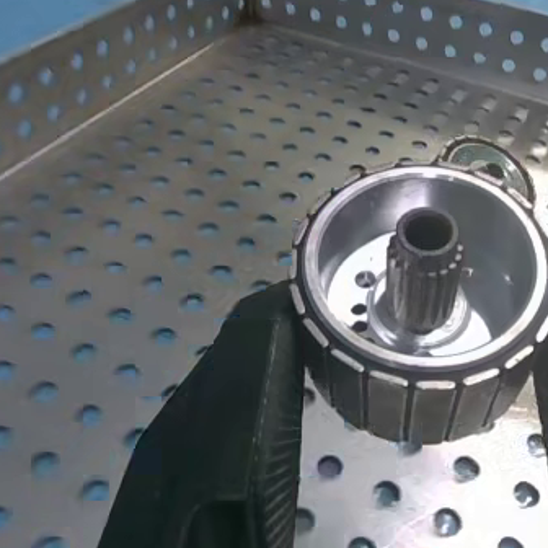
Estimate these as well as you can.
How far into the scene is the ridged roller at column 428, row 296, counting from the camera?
around 8.5 cm
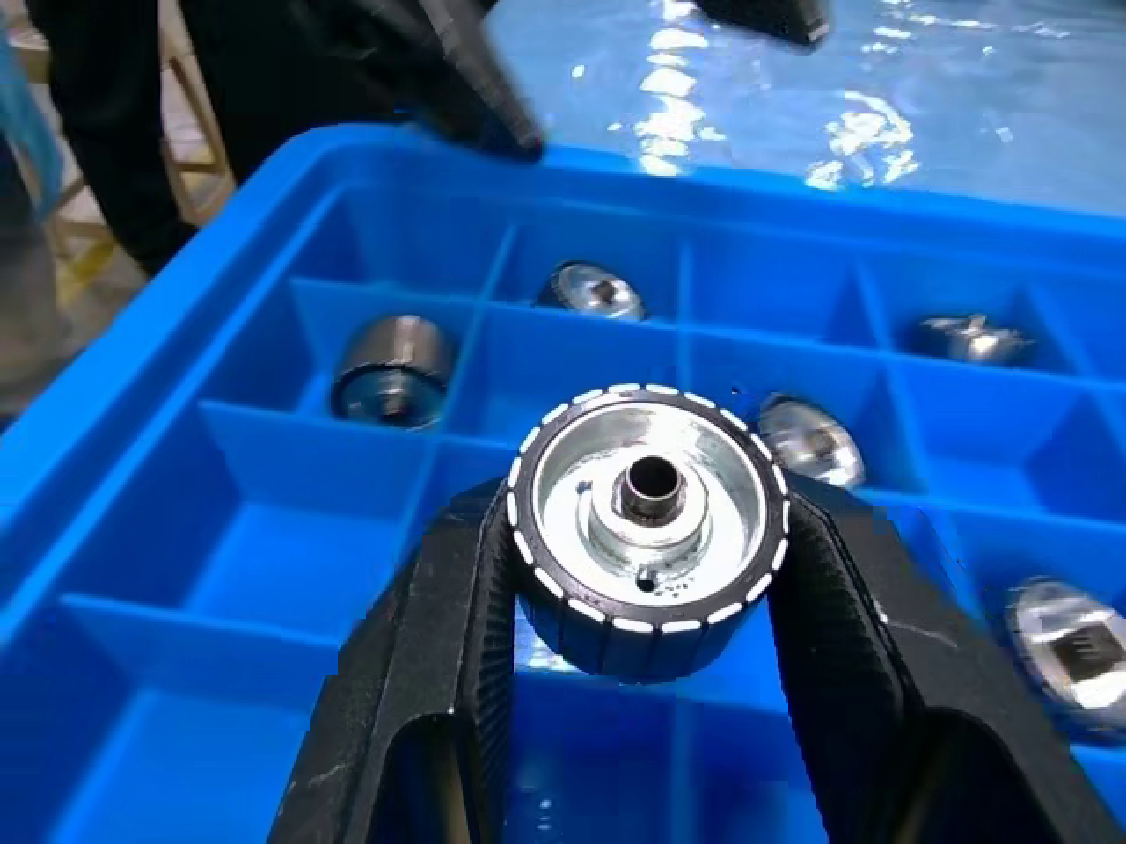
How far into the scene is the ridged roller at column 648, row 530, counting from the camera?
around 8.0 cm
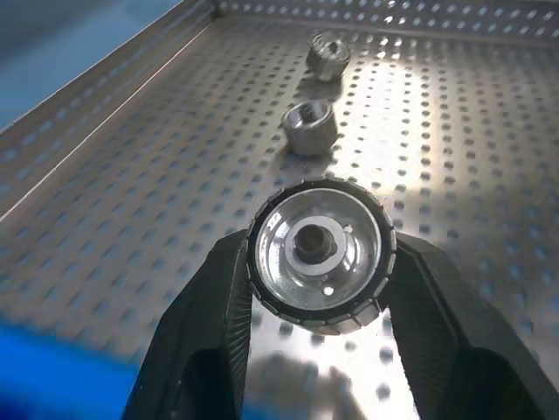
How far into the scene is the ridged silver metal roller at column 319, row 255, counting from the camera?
around 8.7 cm
